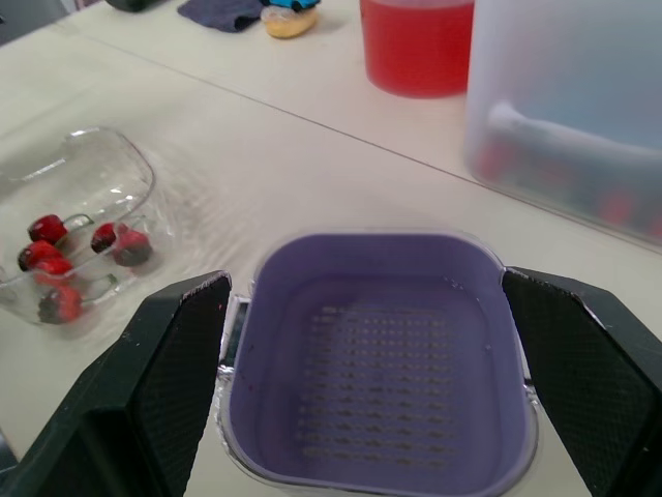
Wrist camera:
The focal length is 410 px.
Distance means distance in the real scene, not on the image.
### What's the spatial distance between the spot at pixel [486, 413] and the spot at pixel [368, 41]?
40 centimeters

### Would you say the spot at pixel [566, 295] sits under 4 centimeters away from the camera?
Nope

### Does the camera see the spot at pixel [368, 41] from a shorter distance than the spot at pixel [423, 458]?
Nope

